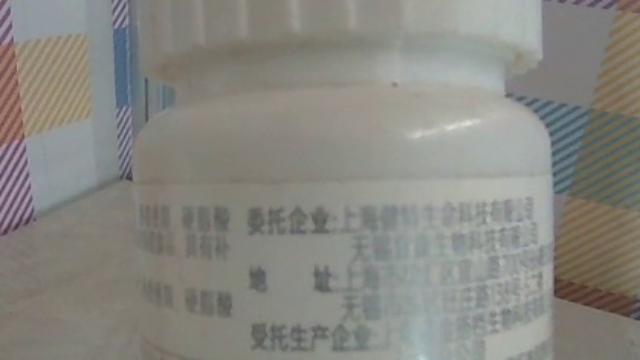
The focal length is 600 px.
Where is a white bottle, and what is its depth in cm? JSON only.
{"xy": [333, 209], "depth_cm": 4.9}
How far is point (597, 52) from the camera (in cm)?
53.4
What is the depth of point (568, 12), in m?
0.532
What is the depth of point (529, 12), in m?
0.060
